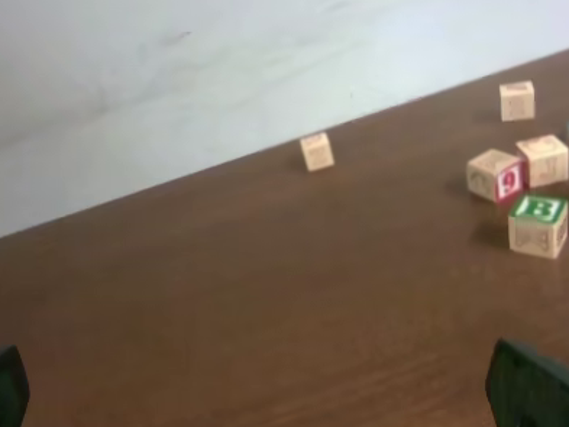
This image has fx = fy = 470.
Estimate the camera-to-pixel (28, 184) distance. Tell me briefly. Estimated at 614 millimeters.
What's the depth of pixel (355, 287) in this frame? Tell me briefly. 366 millimeters.
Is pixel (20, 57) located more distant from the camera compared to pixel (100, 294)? Yes
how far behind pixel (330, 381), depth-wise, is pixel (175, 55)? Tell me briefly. by 257 millimeters
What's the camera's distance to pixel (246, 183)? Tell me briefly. Close to 565 millimeters.
